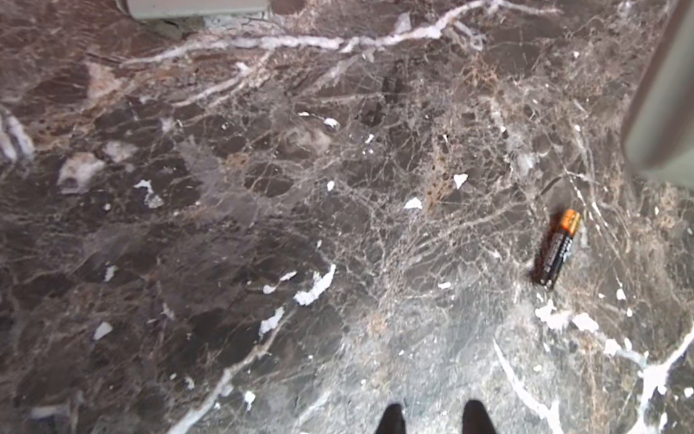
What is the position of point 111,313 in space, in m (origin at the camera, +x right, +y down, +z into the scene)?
(-0.087, 0.034, 0.185)

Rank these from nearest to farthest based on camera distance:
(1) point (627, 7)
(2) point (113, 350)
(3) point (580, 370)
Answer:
1. (2) point (113, 350)
2. (3) point (580, 370)
3. (1) point (627, 7)

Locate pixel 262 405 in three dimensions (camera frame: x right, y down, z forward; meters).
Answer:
(-0.032, 0.071, 0.186)

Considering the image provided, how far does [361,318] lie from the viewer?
0.640 feet

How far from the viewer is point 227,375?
0.612 ft

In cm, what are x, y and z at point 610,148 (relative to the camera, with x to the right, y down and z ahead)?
(15.8, -3.8, 22.2)

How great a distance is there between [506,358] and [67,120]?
0.215 m

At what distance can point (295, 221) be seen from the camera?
197 millimetres

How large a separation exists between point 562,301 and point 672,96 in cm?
14.5

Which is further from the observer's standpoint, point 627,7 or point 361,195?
point 627,7

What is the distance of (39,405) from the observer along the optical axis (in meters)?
0.179

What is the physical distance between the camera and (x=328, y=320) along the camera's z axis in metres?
0.193

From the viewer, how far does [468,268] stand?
203 millimetres

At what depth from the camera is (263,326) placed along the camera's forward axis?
190mm

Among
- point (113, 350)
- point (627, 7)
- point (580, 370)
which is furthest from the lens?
point (627, 7)

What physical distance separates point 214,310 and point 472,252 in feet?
0.388

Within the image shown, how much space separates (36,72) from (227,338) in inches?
4.95

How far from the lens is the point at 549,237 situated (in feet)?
0.691

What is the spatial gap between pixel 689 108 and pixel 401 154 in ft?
0.439

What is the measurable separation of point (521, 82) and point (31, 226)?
23.1 centimetres

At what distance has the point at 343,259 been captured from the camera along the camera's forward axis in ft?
0.646

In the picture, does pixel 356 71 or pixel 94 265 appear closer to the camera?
pixel 94 265
